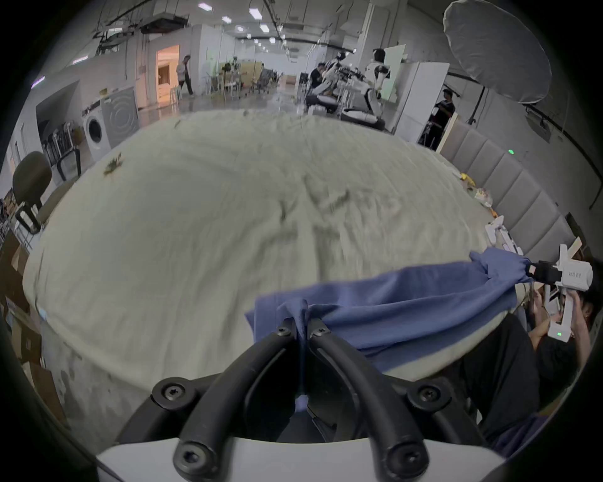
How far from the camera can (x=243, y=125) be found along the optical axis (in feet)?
1.807

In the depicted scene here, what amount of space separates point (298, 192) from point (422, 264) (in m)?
0.266

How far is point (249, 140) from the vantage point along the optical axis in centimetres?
45.6

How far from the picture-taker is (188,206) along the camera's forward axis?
0.860 feet

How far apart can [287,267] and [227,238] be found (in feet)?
0.307

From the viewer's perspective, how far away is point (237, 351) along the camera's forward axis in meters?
0.152

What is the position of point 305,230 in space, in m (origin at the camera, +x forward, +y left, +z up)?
(0.269, -0.006, 0.017)

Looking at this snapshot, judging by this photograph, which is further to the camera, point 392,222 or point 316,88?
point 316,88

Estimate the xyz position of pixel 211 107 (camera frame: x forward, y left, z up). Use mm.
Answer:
(2860, 1986, 2958)

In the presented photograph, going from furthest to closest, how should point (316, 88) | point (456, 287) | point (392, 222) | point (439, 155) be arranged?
point (316, 88)
point (439, 155)
point (392, 222)
point (456, 287)

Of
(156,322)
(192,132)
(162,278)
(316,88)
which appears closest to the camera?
(156,322)

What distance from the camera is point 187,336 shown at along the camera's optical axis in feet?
0.488

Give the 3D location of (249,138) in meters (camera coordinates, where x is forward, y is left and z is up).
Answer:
(0.467, 0.157, 0.310)

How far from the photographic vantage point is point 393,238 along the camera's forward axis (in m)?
0.300

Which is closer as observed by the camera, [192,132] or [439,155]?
[192,132]

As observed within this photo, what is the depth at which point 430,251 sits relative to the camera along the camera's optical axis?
30.0 centimetres

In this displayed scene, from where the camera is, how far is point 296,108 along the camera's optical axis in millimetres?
3193

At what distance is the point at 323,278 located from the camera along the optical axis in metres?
0.224

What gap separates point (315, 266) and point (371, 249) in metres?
0.104

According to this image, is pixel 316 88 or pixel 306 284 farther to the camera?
pixel 316 88

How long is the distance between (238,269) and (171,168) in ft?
1.080

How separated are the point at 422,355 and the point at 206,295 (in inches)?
10.84

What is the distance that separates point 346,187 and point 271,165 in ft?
0.570
